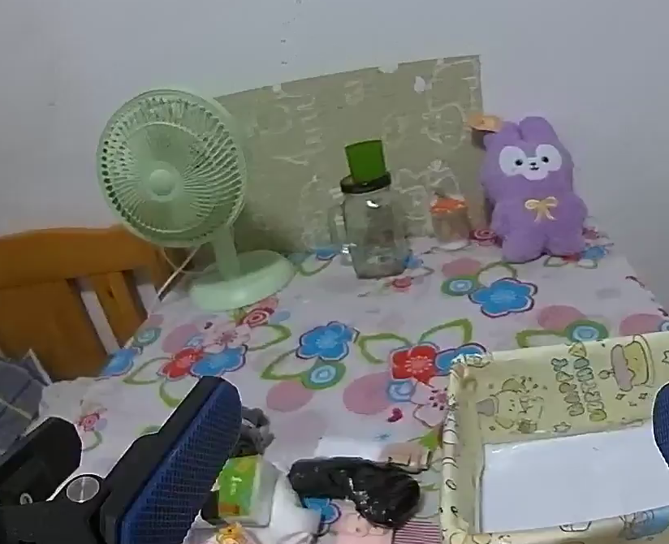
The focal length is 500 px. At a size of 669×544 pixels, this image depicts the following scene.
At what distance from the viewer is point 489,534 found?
206 millimetres

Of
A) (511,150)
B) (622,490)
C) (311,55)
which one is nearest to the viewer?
(622,490)

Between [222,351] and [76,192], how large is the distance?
52.3 cm

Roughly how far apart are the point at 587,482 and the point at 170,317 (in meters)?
0.611

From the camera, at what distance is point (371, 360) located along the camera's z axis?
529mm

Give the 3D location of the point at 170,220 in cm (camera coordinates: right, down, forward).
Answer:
(-21.7, -6.3, 63.1)

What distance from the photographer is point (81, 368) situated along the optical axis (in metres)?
1.050

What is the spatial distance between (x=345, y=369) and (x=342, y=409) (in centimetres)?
6.4

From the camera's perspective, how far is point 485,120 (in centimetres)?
70.1

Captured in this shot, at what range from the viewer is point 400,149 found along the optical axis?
76.3 cm

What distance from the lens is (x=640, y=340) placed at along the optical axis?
0.977ft

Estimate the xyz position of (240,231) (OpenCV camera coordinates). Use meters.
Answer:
(-0.167, -0.068, 0.871)

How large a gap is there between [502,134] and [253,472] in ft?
1.891

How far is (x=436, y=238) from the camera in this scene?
0.753m

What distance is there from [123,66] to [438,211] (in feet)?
1.955

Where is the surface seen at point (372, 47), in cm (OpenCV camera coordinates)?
(4.6, -33.7, 70.1)

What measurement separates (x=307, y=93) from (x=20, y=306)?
824 millimetres

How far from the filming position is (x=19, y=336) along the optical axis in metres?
1.040

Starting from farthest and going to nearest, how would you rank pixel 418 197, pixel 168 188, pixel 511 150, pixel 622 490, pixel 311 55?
pixel 418 197
pixel 311 55
pixel 511 150
pixel 168 188
pixel 622 490

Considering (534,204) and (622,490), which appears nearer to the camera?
(622,490)

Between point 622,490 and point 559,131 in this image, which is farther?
point 559,131

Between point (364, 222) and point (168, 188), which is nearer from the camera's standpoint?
point (168, 188)

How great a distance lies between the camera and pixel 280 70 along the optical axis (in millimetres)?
739
